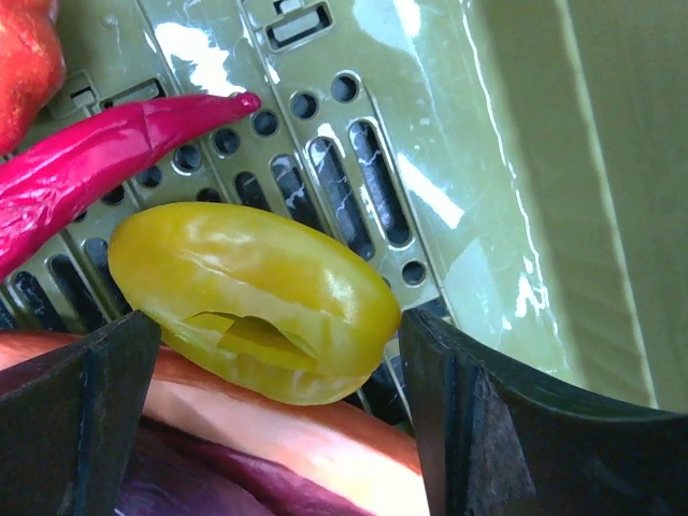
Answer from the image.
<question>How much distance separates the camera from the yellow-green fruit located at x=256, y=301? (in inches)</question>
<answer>5.2 in</answer>
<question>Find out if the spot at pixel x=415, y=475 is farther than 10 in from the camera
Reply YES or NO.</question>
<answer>NO</answer>
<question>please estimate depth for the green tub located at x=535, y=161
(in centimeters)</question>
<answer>18.0 cm</answer>
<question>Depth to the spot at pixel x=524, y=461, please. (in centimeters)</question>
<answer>7.1 cm</answer>
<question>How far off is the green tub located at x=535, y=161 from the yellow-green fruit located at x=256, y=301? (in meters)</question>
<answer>0.118 m</answer>
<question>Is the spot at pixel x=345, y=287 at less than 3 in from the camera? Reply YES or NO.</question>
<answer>NO</answer>
